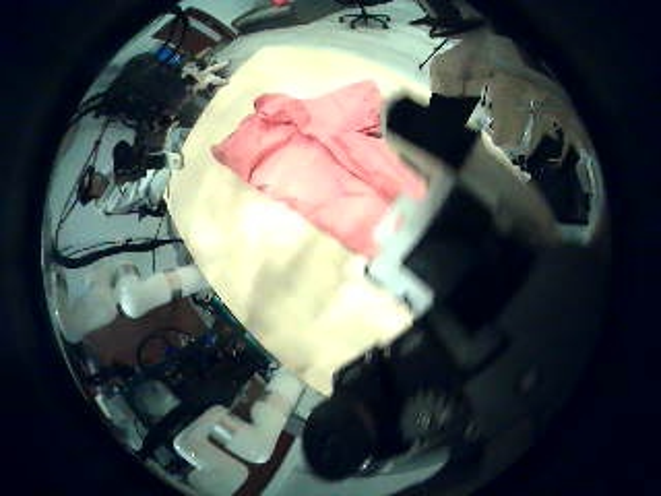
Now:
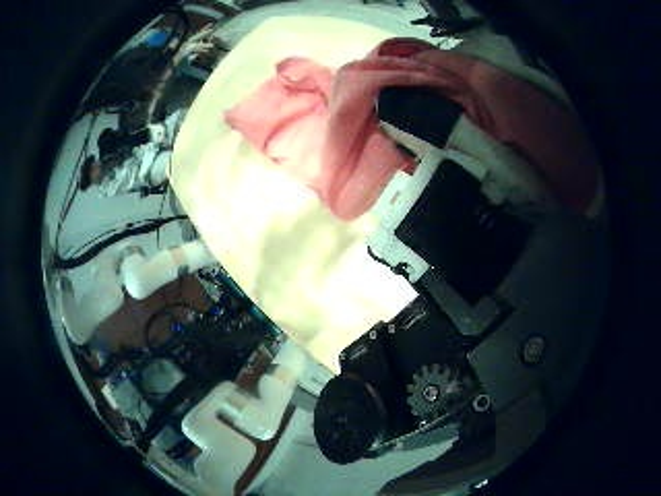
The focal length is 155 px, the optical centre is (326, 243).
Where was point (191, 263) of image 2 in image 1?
[185, 287]
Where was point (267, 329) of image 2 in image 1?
[261, 358]
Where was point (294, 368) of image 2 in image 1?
[289, 397]
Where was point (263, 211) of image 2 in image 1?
[253, 239]
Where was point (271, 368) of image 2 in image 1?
[265, 395]
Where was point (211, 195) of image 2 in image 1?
[205, 222]
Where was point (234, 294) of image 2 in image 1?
[227, 321]
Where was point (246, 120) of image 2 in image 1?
[232, 153]
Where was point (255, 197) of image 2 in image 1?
[245, 225]
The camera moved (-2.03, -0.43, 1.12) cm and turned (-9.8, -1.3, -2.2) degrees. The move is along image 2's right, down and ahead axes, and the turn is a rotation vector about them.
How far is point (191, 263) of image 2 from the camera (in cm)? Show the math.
In image 1: (185, 287)
Lens distortion: too large to triangulate
Estimated depth ≈ 37.0 cm
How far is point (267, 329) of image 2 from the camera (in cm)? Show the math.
In image 1: (261, 358)
Lens distortion: too large to triangulate
Estimated depth ≈ 49.5 cm
